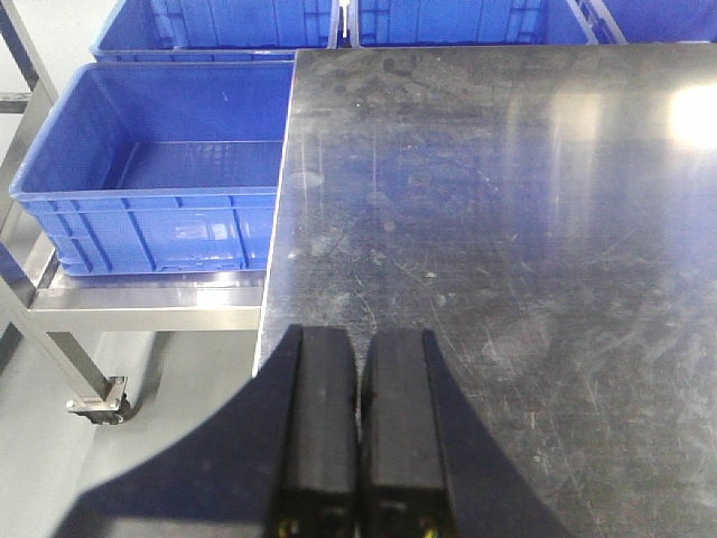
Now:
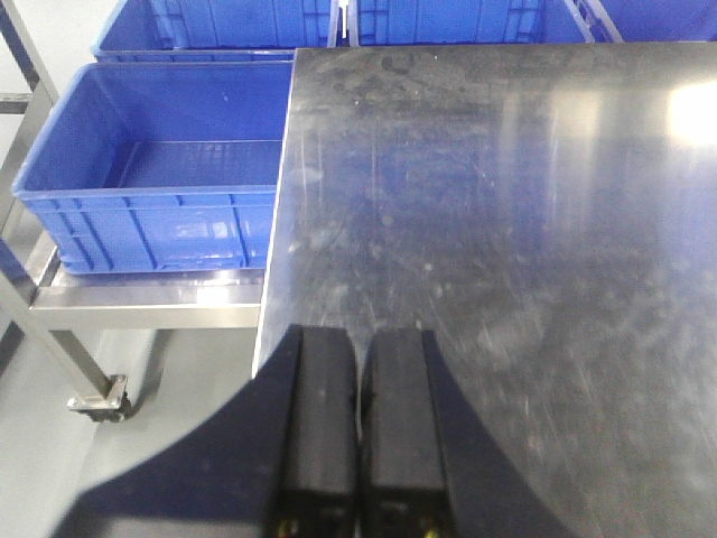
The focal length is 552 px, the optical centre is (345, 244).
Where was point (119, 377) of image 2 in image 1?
[118, 378]
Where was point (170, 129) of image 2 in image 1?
[170, 129]
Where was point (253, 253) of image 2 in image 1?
[253, 255]
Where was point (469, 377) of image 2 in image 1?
[474, 389]
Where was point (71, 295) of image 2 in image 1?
[69, 297]
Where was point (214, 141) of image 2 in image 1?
[214, 142]
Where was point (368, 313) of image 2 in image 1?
[369, 321]
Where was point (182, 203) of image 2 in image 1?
[181, 205]
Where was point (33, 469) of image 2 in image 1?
[31, 471]
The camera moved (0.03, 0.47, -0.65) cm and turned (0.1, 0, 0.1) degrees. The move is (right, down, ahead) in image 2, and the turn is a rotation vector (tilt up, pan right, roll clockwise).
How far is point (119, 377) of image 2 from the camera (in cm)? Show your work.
Same point in image 1: (118, 378)
Lens distortion: small
Without the rotation = (118, 378) rotated by (-0.1, 0, -0.1) degrees = (118, 379)
Disparity in y = 379 - 377 = 2 px, too small to triangulate
Depth by eye ≈ 106.9 cm
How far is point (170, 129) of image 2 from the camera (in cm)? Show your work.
Same point in image 1: (170, 129)
Lens distortion: small
Without the rotation = (170, 129) rotated by (-0.1, 0, -0.1) degrees = (170, 130)
Disparity in y = 130 - 129 = 1 px, too small to triangulate
Depth by eye ≈ 109.3 cm
